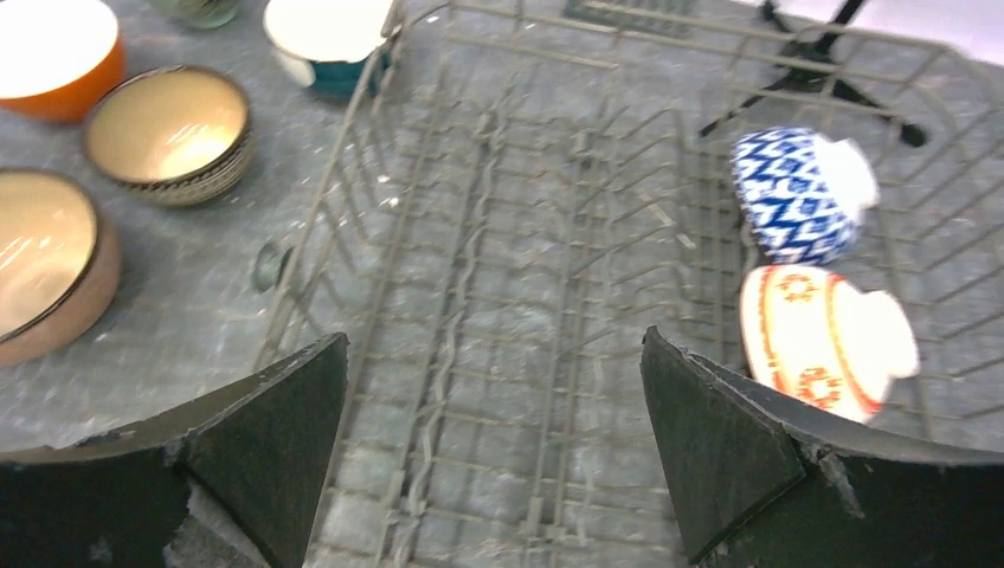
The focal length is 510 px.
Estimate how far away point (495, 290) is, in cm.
37.7
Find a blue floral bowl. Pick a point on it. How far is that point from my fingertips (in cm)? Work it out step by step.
Where the fingertips would meet: pixel (493, 343), depth ~ 15.0 cm
Blue floral bowl: pixel (806, 186), depth ~ 32.2 cm
Ahead = object depth - fingertip depth = 32.2 - 15.0 = 17.2 cm
Right of the fingertips ~ 19.6 cm
Down from the fingertips ~ -8.0 cm
Distance = sqrt(ahead**2 + right**2 + down**2) = sqrt(17.2**2 + 19.6**2 + (-8.0)**2) = 27.3 cm
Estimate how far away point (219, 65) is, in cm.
46.7
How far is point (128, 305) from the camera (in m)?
0.357
